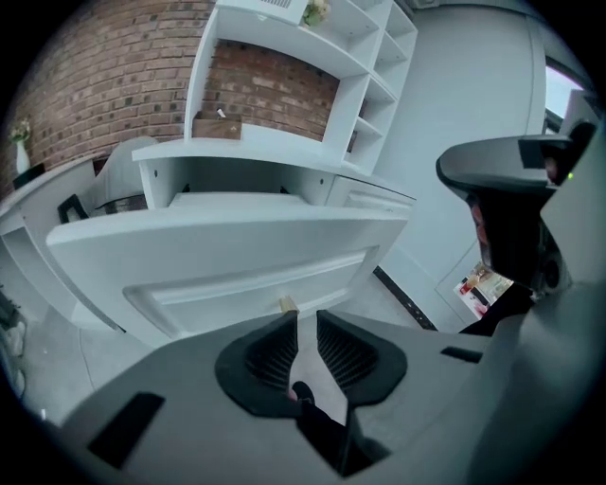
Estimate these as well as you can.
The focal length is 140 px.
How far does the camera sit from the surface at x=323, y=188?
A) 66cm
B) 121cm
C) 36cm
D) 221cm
C)
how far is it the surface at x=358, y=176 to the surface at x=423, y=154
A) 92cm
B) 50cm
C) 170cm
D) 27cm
A)
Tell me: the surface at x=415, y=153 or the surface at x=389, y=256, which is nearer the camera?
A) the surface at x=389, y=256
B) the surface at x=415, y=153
B)
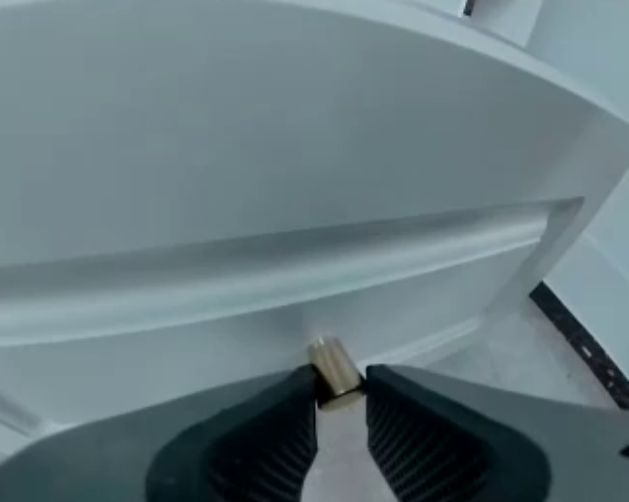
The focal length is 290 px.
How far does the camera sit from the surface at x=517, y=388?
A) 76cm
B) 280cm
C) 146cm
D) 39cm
A)
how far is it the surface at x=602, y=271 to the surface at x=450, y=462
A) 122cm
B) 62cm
A)
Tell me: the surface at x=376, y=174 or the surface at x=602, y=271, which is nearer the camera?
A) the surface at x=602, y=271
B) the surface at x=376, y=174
B)
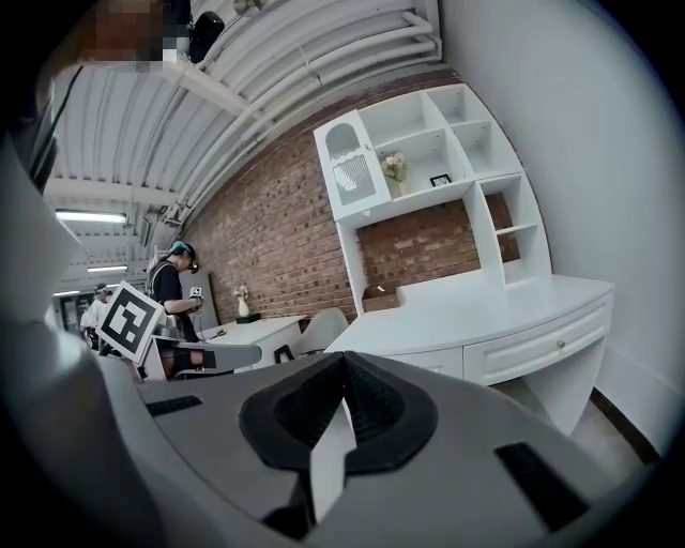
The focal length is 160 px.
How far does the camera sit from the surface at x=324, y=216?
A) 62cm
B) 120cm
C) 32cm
B)
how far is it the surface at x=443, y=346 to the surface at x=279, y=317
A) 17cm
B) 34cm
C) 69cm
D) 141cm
D)
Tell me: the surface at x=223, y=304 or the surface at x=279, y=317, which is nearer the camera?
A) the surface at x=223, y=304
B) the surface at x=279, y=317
B)
